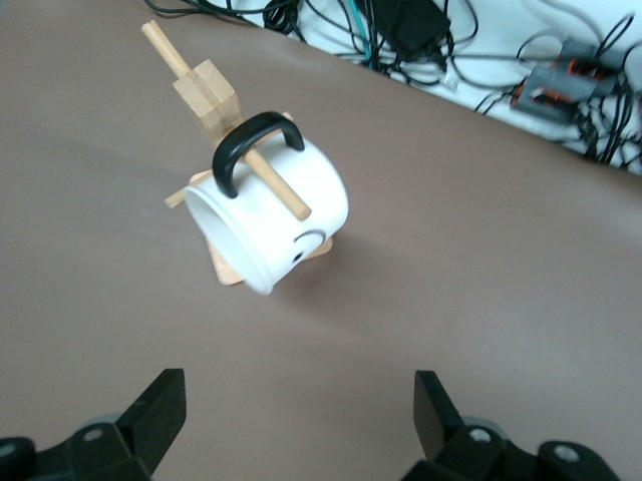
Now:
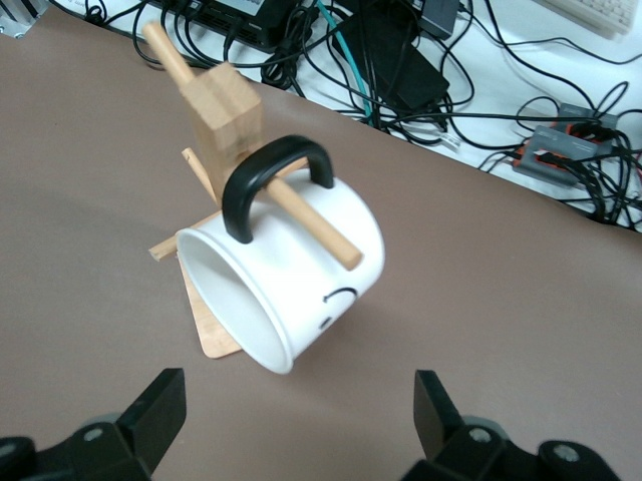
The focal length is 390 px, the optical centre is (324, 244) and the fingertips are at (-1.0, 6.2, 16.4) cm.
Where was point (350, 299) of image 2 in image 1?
[319, 239]
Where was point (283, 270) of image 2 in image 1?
[260, 218]
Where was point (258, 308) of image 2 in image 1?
[243, 248]
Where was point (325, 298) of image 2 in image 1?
[295, 239]
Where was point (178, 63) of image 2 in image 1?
[172, 55]
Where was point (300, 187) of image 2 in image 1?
[272, 154]
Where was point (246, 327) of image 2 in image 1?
[243, 261]
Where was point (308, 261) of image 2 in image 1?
[280, 211]
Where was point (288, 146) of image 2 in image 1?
[263, 122]
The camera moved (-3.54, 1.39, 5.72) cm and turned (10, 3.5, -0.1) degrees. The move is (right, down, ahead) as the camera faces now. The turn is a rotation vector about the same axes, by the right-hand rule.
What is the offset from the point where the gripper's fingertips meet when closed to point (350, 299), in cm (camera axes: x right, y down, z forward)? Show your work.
Match in image 1: (319, 239)
Lens distortion: small
Without the rotation = (319, 239) rotated by (-10, -3.5, 0.1) degrees = (295, 308)
Shift in x = 295 - 350 = -55 px
Pixels from centre = 295 - 324 = -29 px
Depth = (focal length × move right - pixels from centre × move ahead) / shift = (390 × (-3.54) - (-29) × 5.72) / (-55) = (-1380.6 - (-165.88)) / (-55) = -1214.72 / (-55) = 22.1 cm
Right of the camera = (x - centre x) × depth / focal length = (350 - 324) × 22.1 / 390 = 1.5 cm
Down from the camera = (y - centre y) × depth / focal length = (299 - 244) × 22.1 / 390 = 3.1 cm
From the fingertips = (right, down, depth) - fingertips = (1.5, 3.1, 22.1) - (-1.0, 6.2, 16.4) = (2.5, -3.1, 5.7) cm
Between the fingers? no
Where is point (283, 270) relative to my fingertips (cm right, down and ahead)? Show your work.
Match in image 1: (260, 218)
Lens distortion: small
Without the rotation = (260, 218) rotated by (-10, -3.5, 0.1) degrees = (235, 286)
Shift in x = 235 - 283 = -48 px
Pixels from centre = 235 - 324 = -89 px
Depth = (focal length × move right - pixels from centre × move ahead) / shift = (390 × (-3.54) - (-89) × 5.72) / (-48) = (-1380.6 - (-509.08)) / (-48) = -871.52 / (-48) = 18.2 cm
Right of the camera = (x - centre x) × depth / focal length = (283 - 324) × 18.2 / 390 = -1.9 cm
Down from the camera = (y - centre y) × depth / focal length = (270 - 244) × 18.2 / 390 = 1.2 cm
From the fingertips = (right, down, depth) - fingertips = (-1.9, 1.2, 18.2) - (-1.0, 6.2, 16.4) = (-0.9, -5.0, 1.8) cm
Between the fingers? no
